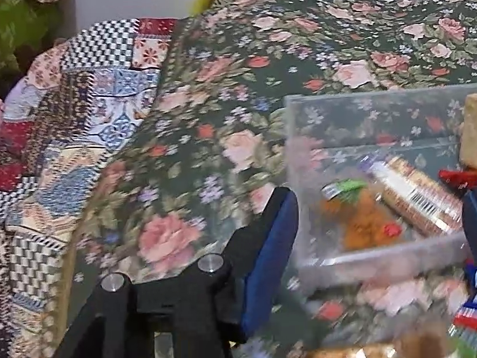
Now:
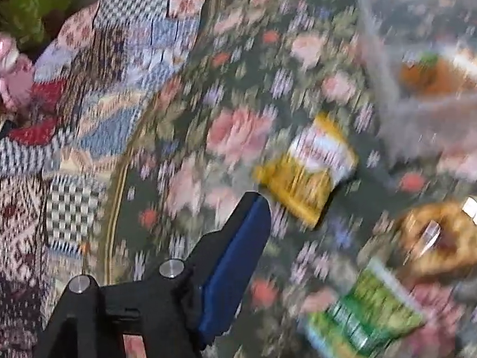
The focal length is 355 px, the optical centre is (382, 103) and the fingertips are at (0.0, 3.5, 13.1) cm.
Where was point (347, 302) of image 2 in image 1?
out of view
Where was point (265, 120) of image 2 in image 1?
[195, 229]
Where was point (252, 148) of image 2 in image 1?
[182, 258]
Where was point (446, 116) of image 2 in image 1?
[360, 262]
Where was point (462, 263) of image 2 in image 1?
out of view
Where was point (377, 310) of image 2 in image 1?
out of view
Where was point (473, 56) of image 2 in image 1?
[410, 172]
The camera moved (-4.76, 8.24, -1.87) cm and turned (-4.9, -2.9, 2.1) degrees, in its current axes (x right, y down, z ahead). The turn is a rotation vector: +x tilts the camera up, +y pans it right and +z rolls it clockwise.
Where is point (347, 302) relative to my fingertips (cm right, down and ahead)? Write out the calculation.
In image 1: out of view, so can't triangulate
Estimated depth ≈ 20.1 cm
Right of the camera ≈ -2.3 cm
Down from the camera ≈ 12.8 cm
Offset = (right, down, depth) - fingertips = (-2.3, 12.8, 20.1) - (0.0, 3.5, 13.1) = (-2.3, 9.3, 7.0) cm
Is that point where the fingertips would close? no
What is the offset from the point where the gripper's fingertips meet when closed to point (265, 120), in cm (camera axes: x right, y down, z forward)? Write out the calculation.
In image 1: (195, 229)
Lens distortion: too large to triangulate
Estimated depth ≈ 31.8 cm
Right of the camera ≈ -10.9 cm
Down from the camera ≈ 1.5 cm
Offset = (right, down, depth) - fingertips = (-10.9, 1.5, 31.8) - (0.0, 3.5, 13.1) = (-10.9, -2.0, 18.7) cm
Is that point where the fingertips would close? no
